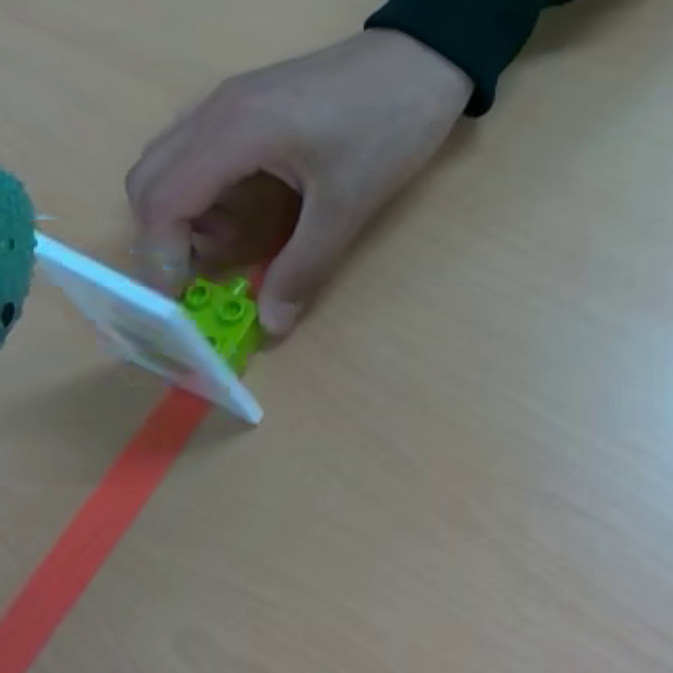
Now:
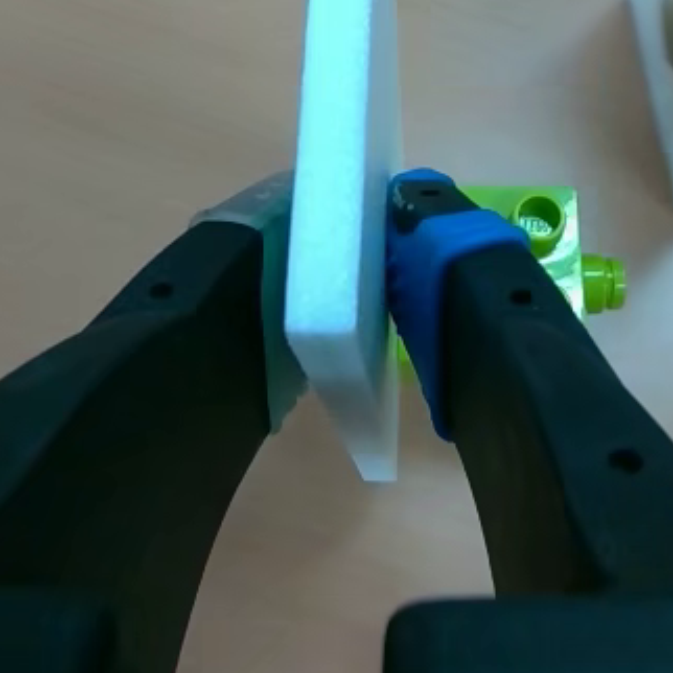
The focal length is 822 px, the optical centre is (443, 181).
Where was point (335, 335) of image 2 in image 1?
moved
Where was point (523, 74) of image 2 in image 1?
out of view
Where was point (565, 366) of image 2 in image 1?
on the gripper
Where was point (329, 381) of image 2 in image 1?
moved
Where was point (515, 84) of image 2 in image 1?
out of view
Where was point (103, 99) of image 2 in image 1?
out of view
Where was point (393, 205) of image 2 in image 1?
on the gripper
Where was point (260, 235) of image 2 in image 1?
on the gripper
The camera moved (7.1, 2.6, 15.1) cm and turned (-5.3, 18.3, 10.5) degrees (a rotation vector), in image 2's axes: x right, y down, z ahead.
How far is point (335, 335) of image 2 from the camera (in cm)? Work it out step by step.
Same point in image 1: it moved, so can't triangulate
Estimated depth ≈ 7.2 cm
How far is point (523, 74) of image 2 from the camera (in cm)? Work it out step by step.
Same point in image 1: out of view, so can't triangulate
Estimated depth ≈ 21.4 cm
